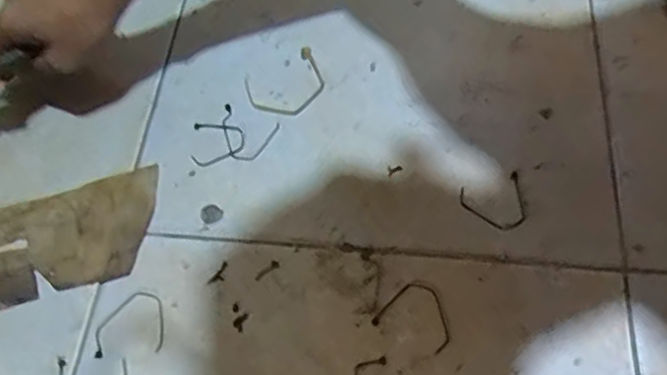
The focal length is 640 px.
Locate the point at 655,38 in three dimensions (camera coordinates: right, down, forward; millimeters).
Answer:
(295, -137, 584)

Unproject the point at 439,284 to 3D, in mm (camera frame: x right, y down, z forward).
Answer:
(80, 73, 488)

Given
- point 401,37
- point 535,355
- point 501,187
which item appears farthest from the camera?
point 401,37

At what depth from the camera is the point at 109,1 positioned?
0.481 metres

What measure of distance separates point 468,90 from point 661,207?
0.598 ft

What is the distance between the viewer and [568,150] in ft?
1.773

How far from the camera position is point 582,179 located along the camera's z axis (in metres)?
0.524

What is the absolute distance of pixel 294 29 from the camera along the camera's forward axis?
616mm

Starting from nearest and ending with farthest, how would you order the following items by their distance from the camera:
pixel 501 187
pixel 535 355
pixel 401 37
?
pixel 535 355 → pixel 501 187 → pixel 401 37

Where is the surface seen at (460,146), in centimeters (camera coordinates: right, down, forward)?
(10.8, -3.5, 54.7)

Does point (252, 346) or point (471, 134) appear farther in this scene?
point (471, 134)

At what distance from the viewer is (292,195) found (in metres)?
0.532

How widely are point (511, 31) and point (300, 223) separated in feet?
0.897

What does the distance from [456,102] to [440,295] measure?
0.177 m

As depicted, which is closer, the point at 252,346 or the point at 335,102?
the point at 252,346

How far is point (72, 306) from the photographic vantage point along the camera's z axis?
498 millimetres

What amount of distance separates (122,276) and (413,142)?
0.259 meters

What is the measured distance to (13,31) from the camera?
497mm

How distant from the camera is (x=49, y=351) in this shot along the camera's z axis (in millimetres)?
484

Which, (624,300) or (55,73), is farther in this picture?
(55,73)

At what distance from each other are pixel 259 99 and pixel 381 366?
25.6cm

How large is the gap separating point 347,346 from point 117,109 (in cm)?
30.1

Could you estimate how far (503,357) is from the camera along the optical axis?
18.17 inches
